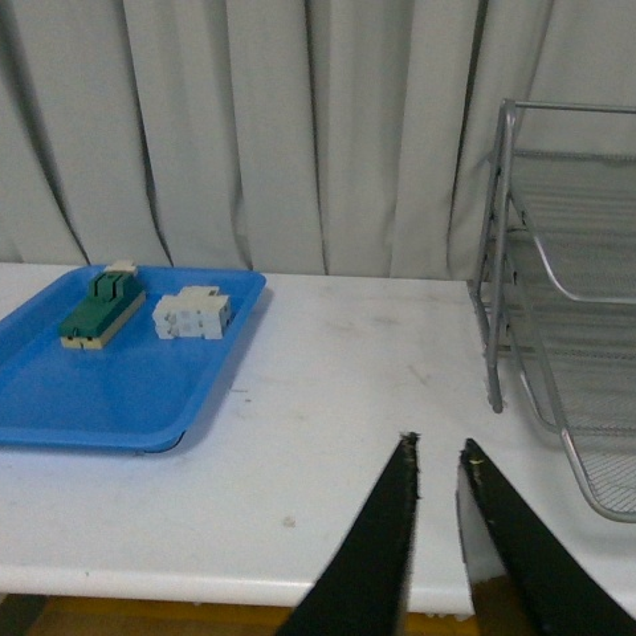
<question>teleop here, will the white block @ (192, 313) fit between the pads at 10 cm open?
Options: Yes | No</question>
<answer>Yes</answer>
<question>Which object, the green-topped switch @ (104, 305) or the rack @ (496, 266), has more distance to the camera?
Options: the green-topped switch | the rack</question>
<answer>the green-topped switch</answer>
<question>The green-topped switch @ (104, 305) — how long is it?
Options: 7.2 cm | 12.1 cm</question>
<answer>12.1 cm</answer>
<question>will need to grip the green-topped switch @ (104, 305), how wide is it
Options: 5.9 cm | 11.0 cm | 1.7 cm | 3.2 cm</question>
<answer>5.9 cm</answer>
